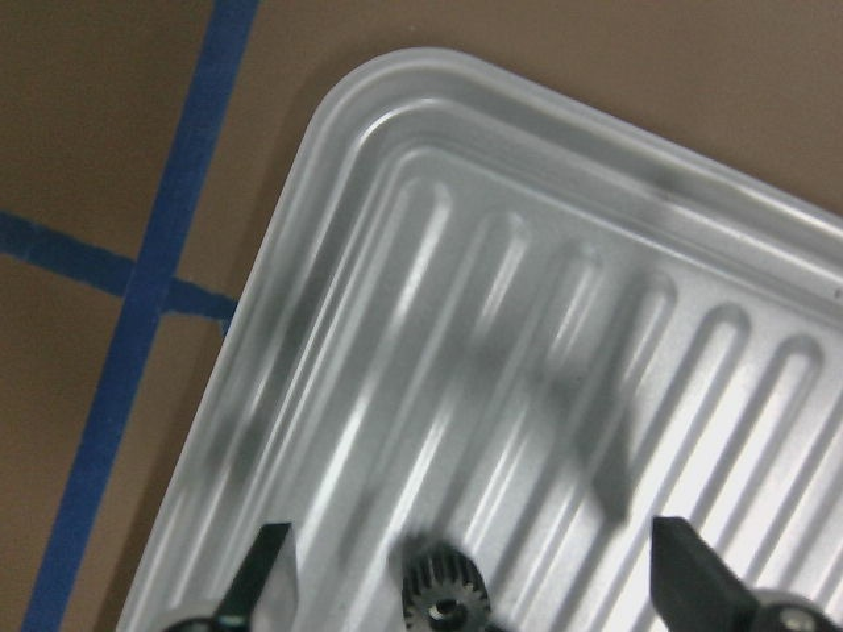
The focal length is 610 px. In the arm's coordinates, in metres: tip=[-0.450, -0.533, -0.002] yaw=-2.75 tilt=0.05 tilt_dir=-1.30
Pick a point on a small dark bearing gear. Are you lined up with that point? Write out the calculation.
Small dark bearing gear: at (440, 601)
Going straight down, the gripper lands at: (469, 536)
Error right in the image ≈ -0.008 m
Error up in the image ≈ -0.011 m
Image right, in the arm's axes = (cos(yaw), sin(yaw)) = (cos(-2.75), sin(-2.75)) = (-0.924, -0.382)
Image up, in the arm's axes = (-sin(yaw), cos(yaw)) = (0.382, -0.924)
Move = error right * image right + error up * image up = -0.008 * (-0.924, -0.382) + (-0.011) * (0.382, -0.924) = (0.003, 0.013) m
New position = tip + move = (-0.450, -0.533) + (0.003, 0.013) = (-0.447, -0.520) m
Length of the move = sqrt(0.003^2 + 0.013^2) = 0.013 m
Lined up (within 0.02 m)? 0.013 < 0.02, so yes
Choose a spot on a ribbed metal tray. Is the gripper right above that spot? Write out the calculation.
Ribbed metal tray: at (527, 303)
Going straight down, the gripper lands at: (469, 536)
Error right in the image ≈ 0.015 m
Error up in the image ≈ 0.061 m
Image right, in the arm's axes = (cos(yaw), sin(yaw)) = (cos(-2.75), sin(-2.75)) = (-0.924, -0.382)
Image up, in the arm's axes = (-sin(yaw), cos(yaw)) = (0.382, -0.924)
Move = error right * image right + error up * image up = 0.015 * (-0.924, -0.382) + 0.061 * (0.382, -0.924) = (0.009, -0.062) m
New position = tip + move = (-0.450, -0.533) + (0.009, -0.062) = (-0.441, -0.595) m
Length of the move = sqrt(0.009^2 + (-0.062)^2) = 0.063 m
Lined up (within 0.02 m)? 0.063 >= 0.02, so no
